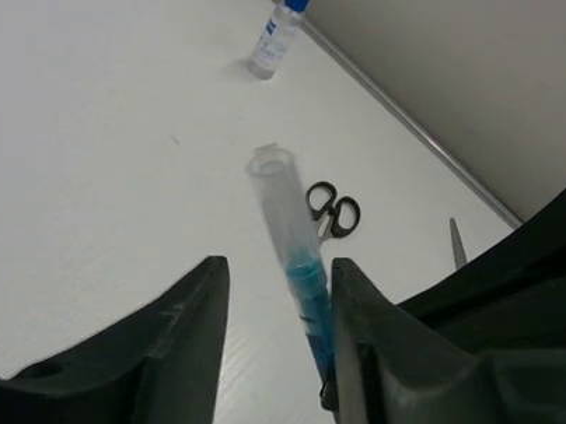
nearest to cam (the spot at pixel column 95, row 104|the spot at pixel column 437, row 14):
The spot at pixel column 95, row 104
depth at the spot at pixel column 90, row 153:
45.1 cm
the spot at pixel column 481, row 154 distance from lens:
73.2 cm
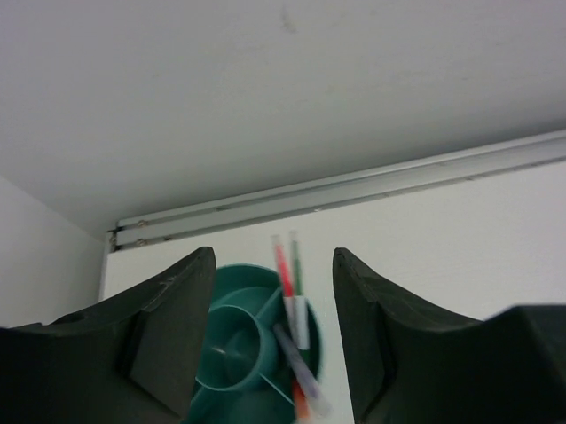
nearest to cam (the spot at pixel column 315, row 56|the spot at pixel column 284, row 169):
The spot at pixel column 315, row 56
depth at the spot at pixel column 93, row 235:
55.0 cm
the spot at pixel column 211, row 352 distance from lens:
28.7 cm
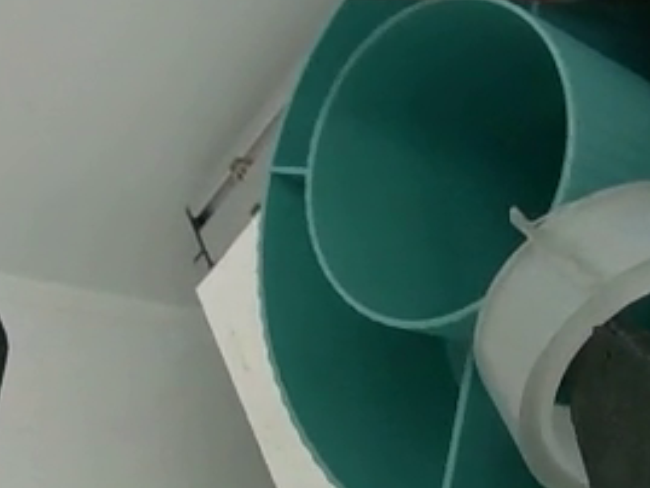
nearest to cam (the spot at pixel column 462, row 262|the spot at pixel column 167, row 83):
The spot at pixel column 462, row 262
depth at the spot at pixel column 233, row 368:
38.2 cm
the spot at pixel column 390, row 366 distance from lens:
23.6 cm
